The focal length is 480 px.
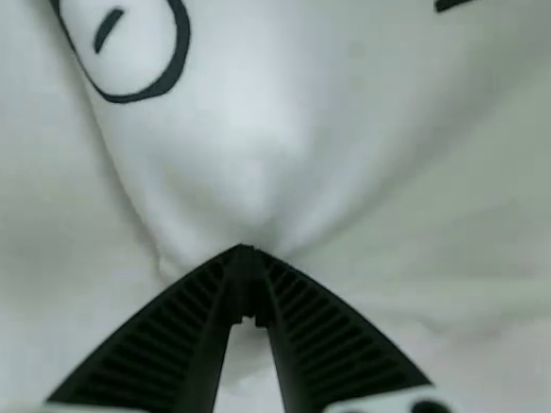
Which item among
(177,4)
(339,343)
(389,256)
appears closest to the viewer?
(339,343)

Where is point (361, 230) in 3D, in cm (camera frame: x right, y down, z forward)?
(2.7, 0.8, 15.1)

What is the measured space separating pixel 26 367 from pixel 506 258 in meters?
0.16

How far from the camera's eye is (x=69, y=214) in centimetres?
13.6

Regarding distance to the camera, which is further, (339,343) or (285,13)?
(285,13)

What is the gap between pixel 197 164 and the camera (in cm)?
14.0

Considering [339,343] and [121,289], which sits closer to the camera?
[339,343]

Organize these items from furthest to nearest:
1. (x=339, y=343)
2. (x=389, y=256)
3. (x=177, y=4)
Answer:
(x=389, y=256), (x=177, y=4), (x=339, y=343)

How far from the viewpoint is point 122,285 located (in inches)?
5.67

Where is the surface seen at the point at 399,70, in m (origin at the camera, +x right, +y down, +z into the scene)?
(0.035, -0.038, 0.134)

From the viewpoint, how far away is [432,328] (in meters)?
0.16

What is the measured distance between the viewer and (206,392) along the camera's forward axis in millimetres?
107

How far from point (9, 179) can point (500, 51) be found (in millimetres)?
140

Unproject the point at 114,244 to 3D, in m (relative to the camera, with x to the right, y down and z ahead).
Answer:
(-0.047, 0.011, 0.140)

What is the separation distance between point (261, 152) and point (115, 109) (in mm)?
42

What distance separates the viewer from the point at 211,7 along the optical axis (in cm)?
12.7

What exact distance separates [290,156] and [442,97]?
0.153 feet

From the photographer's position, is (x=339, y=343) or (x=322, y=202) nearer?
(x=339, y=343)

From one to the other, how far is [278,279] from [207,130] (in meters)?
0.05

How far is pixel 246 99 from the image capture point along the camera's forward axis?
13.6 cm

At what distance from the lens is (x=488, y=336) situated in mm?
162

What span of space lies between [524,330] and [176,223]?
11.9cm

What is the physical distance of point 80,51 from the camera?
0.420ft
